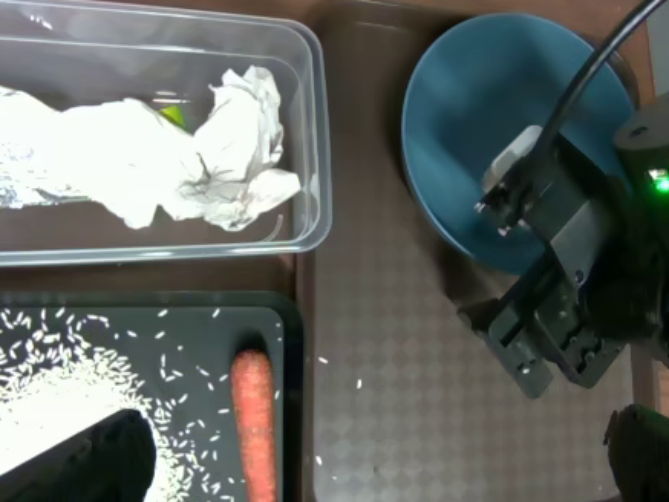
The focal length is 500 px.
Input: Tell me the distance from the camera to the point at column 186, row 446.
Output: 13.3 inches
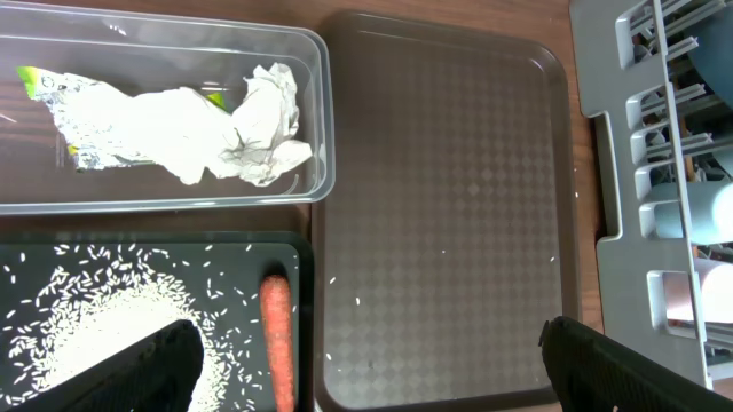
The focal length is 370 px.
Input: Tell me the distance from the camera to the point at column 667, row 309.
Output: 15.2 inches
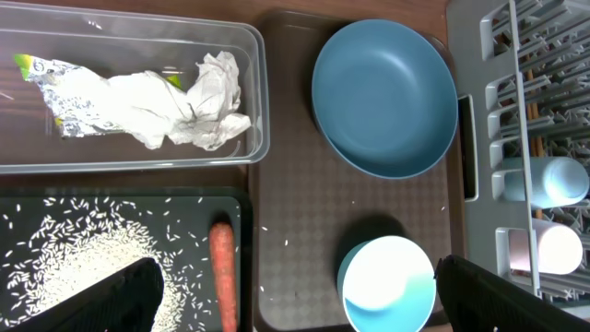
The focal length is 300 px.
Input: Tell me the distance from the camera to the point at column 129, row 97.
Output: 12.1 inches
